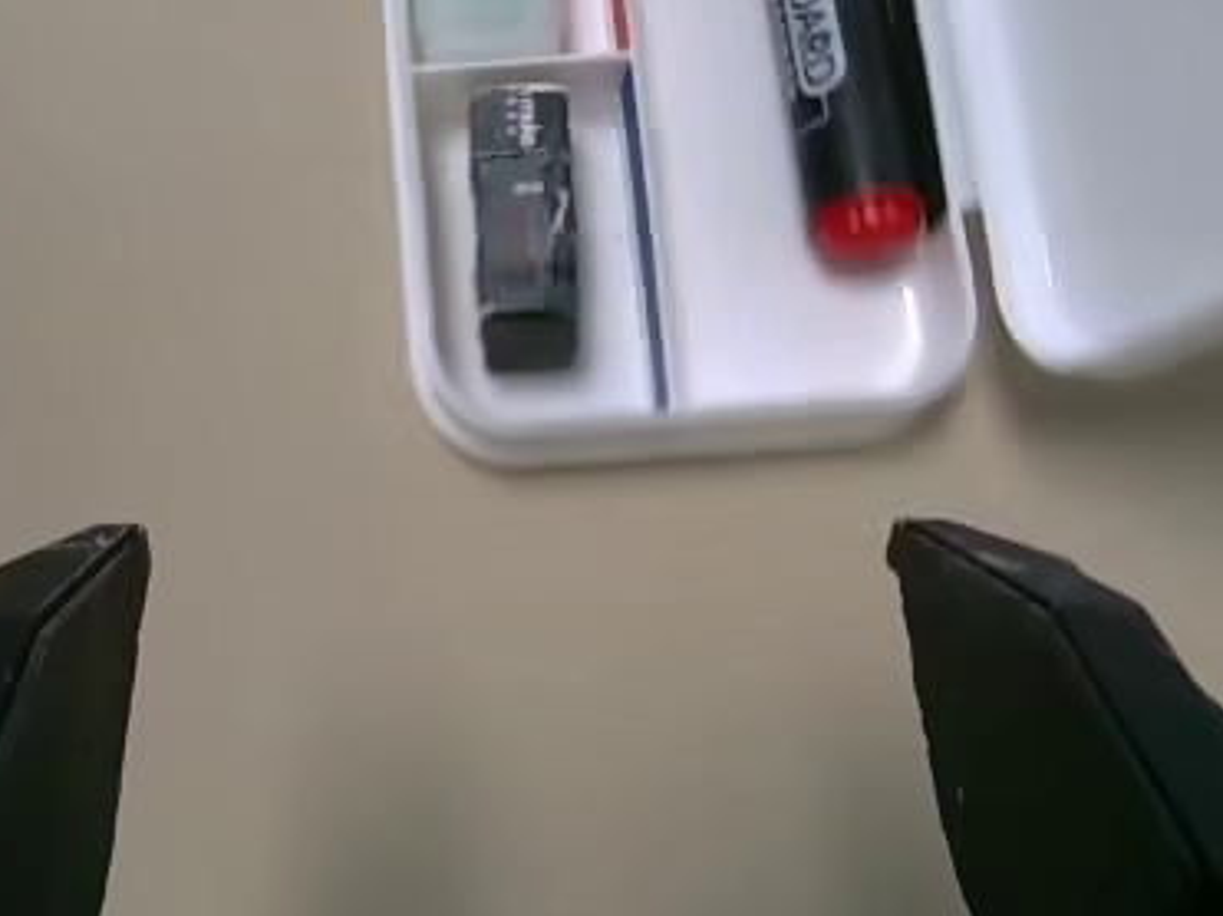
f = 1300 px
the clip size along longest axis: 5cm
